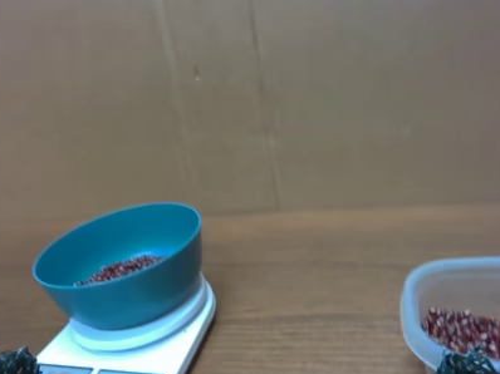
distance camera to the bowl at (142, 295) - 35.3 centimetres.
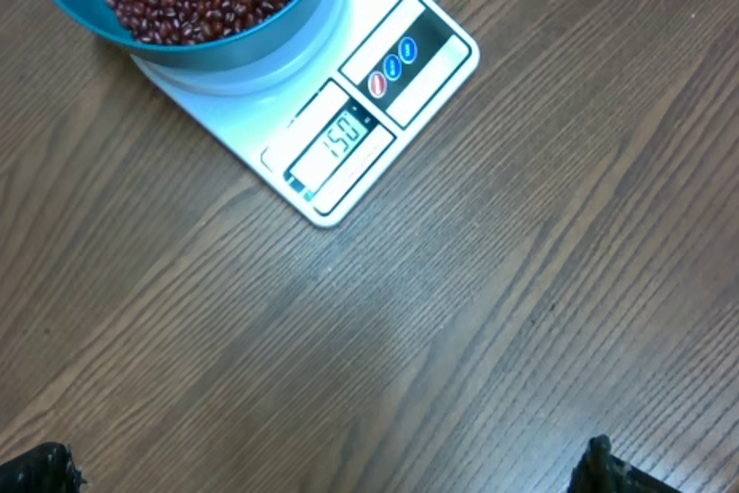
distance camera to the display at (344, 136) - 32.2 centimetres.
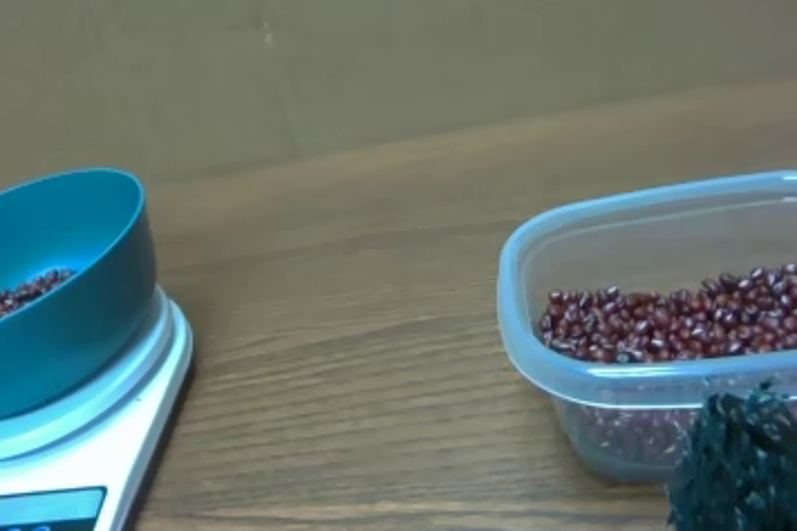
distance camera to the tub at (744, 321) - 31.9 centimetres.
